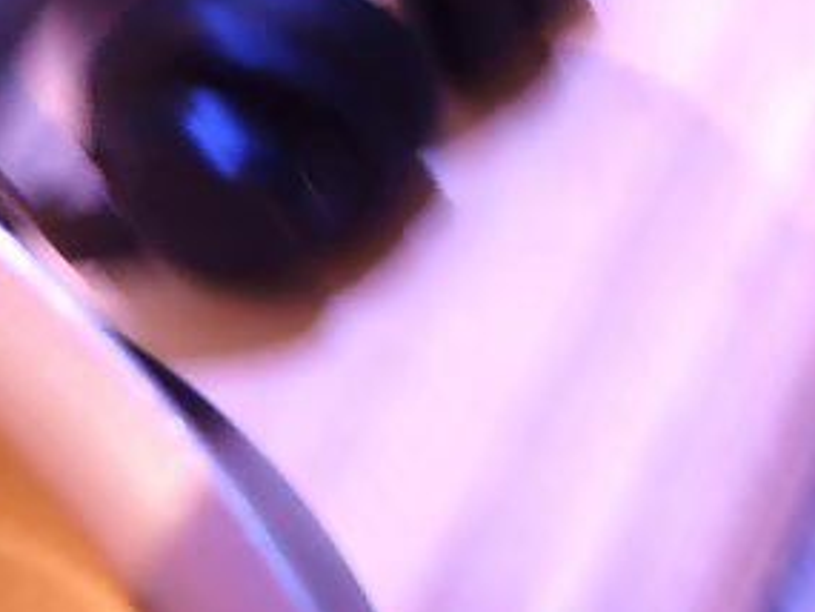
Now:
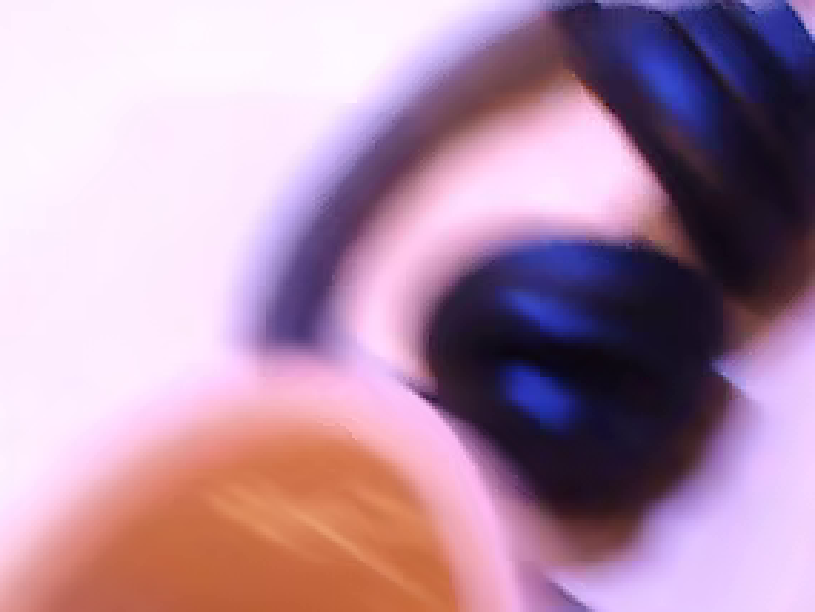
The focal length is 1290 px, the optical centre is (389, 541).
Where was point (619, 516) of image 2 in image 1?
[292, 303]
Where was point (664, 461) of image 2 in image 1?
[354, 244]
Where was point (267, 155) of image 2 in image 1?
out of view
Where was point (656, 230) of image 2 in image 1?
out of view
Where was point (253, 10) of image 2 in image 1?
out of view
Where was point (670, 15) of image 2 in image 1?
out of view
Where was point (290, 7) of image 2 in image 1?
out of view
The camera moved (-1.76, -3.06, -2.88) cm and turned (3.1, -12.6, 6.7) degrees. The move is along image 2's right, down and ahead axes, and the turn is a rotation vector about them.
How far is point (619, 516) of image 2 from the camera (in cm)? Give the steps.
Same point in image 1: (292, 303)
Lens distortion: small
With the camera's turn undone = (292, 303) rotated by (-3.1, 12.6, -6.7) degrees = (553, 370)
Shift in y = 370 − 516 = -146 px
Pixels from centre = 370 − 541 = -171 px
Depth = (focal length × move down − pixels from centre × move ahead) ÷ shift = (1290 × (-3.06) − (-171) × (-2.88)) ÷ (-146) = (-3947.4 − 492.48) ÷ (-146) = -4439.88 ÷ (-146) = 30.4 cm
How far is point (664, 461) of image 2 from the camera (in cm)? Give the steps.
Same point in image 1: (354, 244)
Lens distortion: small
With the camera's turn undone = (354, 244) rotated by (-3.1, 12.6, -6.7) degrees = (608, 302)
Shift in y = 302 − 461 = -159 px
Pixels from centre = 302 − 541 = -239 px
Depth = (focal length × move down − pixels from centre × move ahead) ÷ shift = (1290 × (-3.06) − (-239) × (-2.88)) ÷ (-159) = (-3947.4 − 688.32) ÷ (-159) = -4635.72 ÷ (-159) = 29.2 cm
